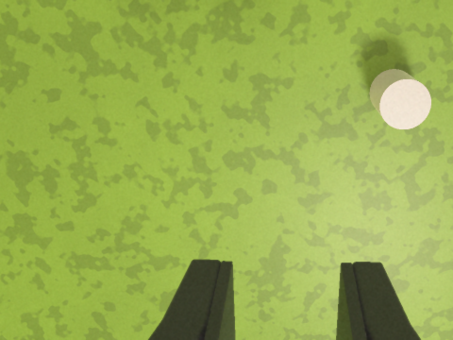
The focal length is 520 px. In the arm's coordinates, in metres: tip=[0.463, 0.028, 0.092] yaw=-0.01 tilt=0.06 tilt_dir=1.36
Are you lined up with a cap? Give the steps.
Cap: pixel (400, 99)
Spot straight below the gripper: (284, 144)
Offset right in the picture ≈ 0.044 m
Offset up in the picture ≈ 0.026 m
Picture right, in the arm's axes = (cos(yaw), sin(yaw)) = (cos(-0.01), sin(-0.01)) = (1.000, -0.010)
Picture up, in the arm's axes = (-sin(yaw), cos(yaw)) = (0.010, 1.000)
Move = offset right * picture right + offset up * picture up = 0.044 * (1.000, -0.010) + 0.026 * (0.010, 1.000) = (0.044, 0.026) m
New position = tip + move = (0.463, 0.028) + (0.044, 0.026) = (0.507, 0.054) m
Distance to move = sqrt(0.044^2 + 0.026^2) = 0.051 m
Lined up (within 0.02 m)? 0.051 >= 0.02, so no
